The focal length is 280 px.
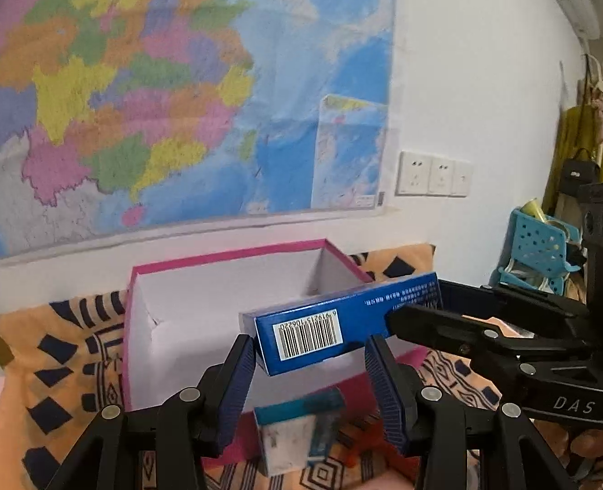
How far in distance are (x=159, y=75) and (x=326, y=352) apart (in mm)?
373

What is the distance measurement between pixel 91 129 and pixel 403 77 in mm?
501

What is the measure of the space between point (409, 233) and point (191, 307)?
0.451 metres

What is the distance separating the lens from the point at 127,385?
0.180 metres

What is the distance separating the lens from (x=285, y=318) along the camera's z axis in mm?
115

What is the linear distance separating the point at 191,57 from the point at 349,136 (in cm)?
27.1

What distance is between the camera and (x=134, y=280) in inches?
12.45

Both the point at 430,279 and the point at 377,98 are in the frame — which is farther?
the point at 377,98

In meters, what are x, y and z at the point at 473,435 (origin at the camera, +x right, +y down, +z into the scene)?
(0.050, 0.054, 0.055)

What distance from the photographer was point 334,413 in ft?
0.567

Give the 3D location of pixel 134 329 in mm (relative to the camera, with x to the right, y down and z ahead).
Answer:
(-188, 90, 262)

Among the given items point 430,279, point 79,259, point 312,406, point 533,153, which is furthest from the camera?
point 533,153

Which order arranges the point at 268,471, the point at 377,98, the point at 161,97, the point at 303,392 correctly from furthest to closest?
the point at 377,98, the point at 161,97, the point at 303,392, the point at 268,471

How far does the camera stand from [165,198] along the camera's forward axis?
13.85 inches

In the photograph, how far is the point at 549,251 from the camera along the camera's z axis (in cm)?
63.0

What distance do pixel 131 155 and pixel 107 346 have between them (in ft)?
0.937

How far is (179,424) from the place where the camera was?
0.195ft

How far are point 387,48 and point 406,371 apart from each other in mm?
500

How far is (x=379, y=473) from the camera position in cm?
20.5

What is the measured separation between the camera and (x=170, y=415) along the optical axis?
0.206ft

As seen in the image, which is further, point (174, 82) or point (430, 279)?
point (174, 82)

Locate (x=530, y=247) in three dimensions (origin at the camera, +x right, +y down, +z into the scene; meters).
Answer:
(0.754, -0.009, 0.699)

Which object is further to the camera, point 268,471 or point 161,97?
point 161,97
